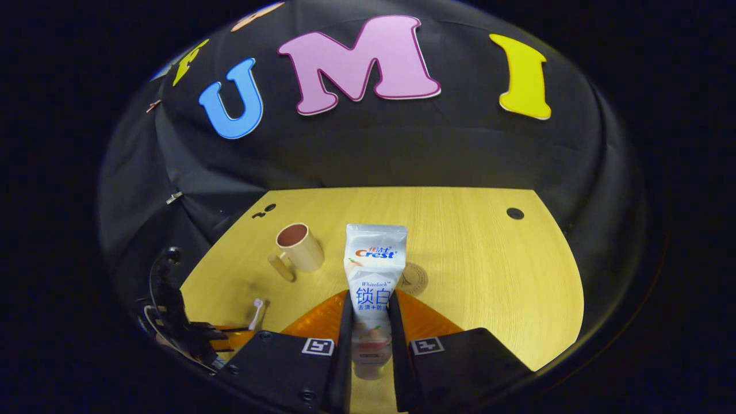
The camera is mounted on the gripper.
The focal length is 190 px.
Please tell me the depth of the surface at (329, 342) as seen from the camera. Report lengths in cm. around 6.5cm
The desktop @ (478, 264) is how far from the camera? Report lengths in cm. around 32.2cm
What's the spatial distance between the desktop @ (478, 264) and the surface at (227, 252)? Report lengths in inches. around 29.0in
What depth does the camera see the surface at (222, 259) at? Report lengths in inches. around 18.4in
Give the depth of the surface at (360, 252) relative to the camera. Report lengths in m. around 0.122m
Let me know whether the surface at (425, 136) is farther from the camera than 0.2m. yep
